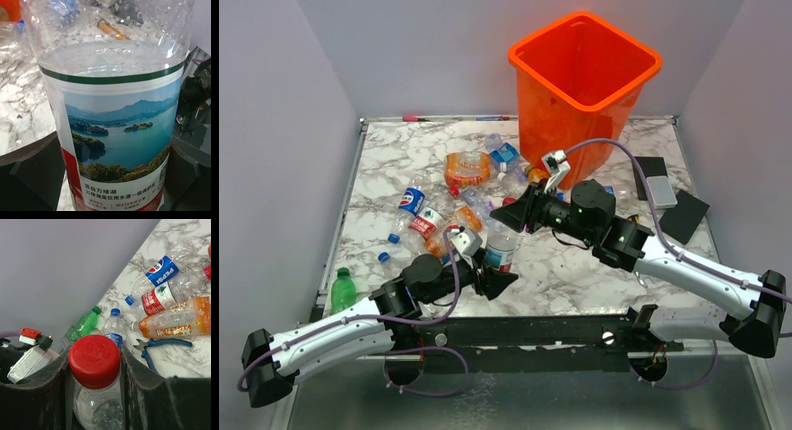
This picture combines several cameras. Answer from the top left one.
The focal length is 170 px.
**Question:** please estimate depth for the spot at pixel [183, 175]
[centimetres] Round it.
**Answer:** roughly 8 cm

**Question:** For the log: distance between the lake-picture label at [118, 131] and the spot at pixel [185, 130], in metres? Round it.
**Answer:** roughly 0.40 m

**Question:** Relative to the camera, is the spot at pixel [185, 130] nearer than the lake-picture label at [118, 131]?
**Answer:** nope

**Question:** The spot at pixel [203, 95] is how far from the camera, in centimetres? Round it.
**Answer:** roughly 41 cm

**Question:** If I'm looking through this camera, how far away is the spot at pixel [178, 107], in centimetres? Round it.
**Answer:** roughly 44 cm

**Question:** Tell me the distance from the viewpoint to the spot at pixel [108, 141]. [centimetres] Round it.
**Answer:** roughly 7 cm

